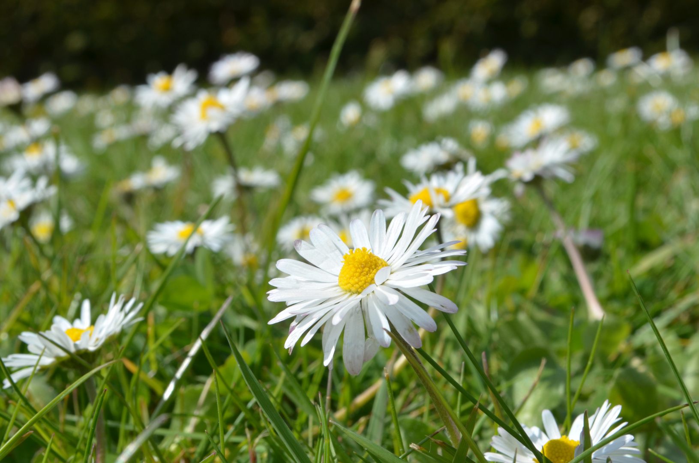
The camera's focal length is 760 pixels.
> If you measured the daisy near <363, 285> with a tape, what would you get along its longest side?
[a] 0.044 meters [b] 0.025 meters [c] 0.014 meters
b
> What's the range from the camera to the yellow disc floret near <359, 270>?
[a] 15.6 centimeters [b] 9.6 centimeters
b
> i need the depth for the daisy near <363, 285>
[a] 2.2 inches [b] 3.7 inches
b
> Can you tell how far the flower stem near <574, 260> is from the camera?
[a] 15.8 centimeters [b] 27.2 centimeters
a
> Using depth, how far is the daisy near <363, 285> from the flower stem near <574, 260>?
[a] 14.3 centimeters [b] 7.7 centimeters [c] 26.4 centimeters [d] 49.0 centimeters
b
